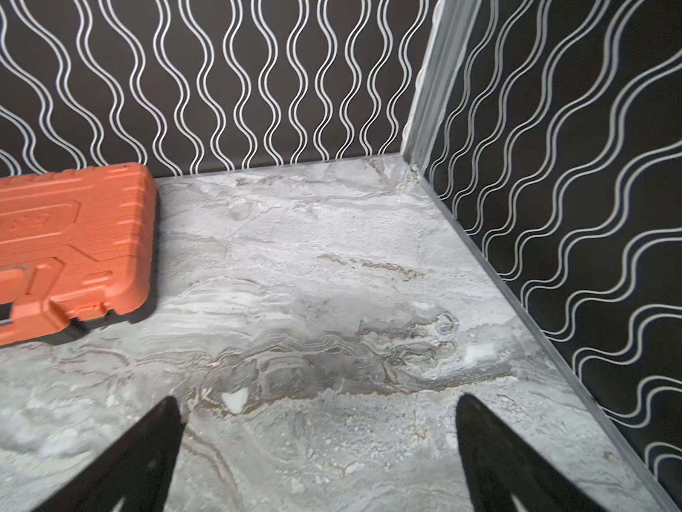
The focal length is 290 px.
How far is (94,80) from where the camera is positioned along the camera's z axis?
0.334m

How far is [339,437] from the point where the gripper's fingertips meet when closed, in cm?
16.1

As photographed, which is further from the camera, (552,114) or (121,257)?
(552,114)

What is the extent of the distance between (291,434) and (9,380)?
0.243m

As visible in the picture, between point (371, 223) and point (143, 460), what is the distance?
348 mm

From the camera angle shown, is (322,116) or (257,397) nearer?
(257,397)

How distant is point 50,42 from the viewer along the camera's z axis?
11.78 inches

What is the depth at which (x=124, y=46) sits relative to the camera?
323 mm

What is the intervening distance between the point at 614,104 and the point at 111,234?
18.34 inches

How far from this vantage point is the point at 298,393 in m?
0.248

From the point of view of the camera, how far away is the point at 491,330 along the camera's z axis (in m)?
0.310

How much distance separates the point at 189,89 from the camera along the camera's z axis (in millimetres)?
372

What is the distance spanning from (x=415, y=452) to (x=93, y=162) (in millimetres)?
527

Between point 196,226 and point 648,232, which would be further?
point 196,226

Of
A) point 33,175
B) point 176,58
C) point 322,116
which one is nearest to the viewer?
point 33,175

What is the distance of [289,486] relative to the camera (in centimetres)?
20.8

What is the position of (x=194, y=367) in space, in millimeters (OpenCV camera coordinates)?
(-132, 93, 249)

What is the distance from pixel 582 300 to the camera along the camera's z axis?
30.5 cm

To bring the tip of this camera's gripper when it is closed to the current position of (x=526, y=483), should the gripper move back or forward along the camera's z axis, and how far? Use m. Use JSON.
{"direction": "back", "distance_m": 0.027}

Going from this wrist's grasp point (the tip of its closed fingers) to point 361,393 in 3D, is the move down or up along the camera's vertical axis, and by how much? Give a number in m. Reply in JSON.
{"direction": "down", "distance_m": 0.063}

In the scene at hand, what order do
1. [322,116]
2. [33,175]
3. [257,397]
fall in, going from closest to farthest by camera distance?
[257,397], [33,175], [322,116]

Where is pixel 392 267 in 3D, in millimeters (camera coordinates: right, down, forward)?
(60, 12, 351)

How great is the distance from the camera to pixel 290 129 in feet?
1.481

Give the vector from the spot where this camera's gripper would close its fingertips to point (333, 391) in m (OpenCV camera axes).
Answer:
(-0.001, 0.061, 0.157)

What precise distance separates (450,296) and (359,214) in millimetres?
155

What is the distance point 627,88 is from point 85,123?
23.40 inches

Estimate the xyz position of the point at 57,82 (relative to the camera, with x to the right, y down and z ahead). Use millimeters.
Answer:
(-352, -200, 324)
